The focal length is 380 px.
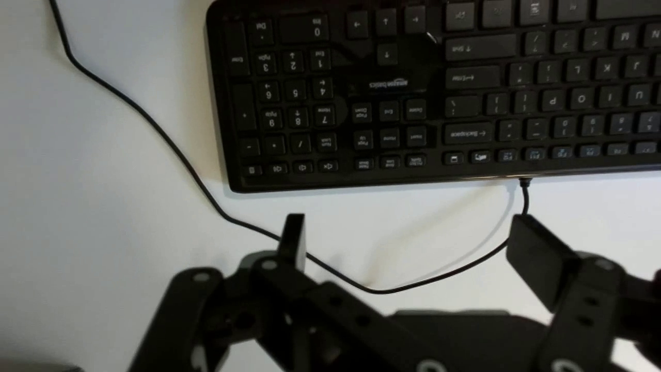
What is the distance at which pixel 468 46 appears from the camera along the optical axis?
0.25 metres

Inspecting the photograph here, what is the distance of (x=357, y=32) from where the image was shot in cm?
25.4

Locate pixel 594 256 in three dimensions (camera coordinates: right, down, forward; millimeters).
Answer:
(83, 22, 121)

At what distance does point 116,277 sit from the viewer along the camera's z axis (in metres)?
0.35

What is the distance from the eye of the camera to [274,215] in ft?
1.05

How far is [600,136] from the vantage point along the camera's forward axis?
10.62 inches

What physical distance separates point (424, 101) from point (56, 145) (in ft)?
0.96

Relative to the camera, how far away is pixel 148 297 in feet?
1.16

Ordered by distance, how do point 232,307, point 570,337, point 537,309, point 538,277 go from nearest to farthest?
point 570,337 < point 232,307 < point 538,277 < point 537,309

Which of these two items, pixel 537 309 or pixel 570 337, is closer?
pixel 570 337

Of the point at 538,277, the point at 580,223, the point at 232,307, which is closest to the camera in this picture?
the point at 232,307

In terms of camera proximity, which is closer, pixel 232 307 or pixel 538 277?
pixel 232 307

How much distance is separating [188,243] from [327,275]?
126 mm

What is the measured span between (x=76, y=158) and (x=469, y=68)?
31.1 cm

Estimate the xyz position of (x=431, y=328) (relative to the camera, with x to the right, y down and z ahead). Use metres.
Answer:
(0.024, 0.034, 0.091)

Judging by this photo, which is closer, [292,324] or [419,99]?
[292,324]

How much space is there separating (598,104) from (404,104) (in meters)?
0.13

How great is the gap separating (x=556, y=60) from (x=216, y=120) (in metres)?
0.25

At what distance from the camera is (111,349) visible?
0.38 meters

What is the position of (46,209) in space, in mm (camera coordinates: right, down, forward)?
(-247, 19, 326)

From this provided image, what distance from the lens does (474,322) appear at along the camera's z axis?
93mm

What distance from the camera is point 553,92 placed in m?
0.26

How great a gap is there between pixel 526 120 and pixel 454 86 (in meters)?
0.06
